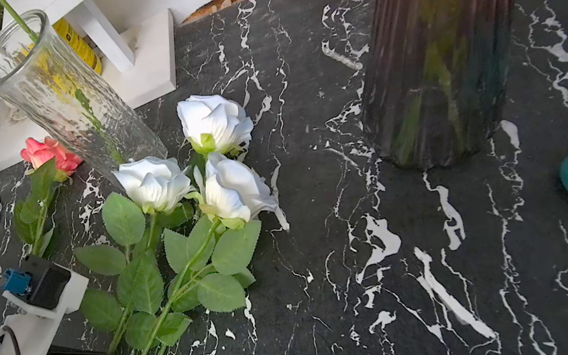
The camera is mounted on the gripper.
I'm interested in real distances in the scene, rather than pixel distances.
(1) Find the distance between the point at <501, 225> and the point at <560, 297>.
Solution: 55 mm
(2) Determine whether the point at <422, 203> is positioned farther from the camera than the point at <560, 297>. True or false?
Solution: true
(3) Estimate the real-world distance between the point at <361, 347> and the point at <362, 59>.
Solution: 274 mm
(4) Tell me the distance between the camera and the point at <234, 70>.
Solution: 464 mm
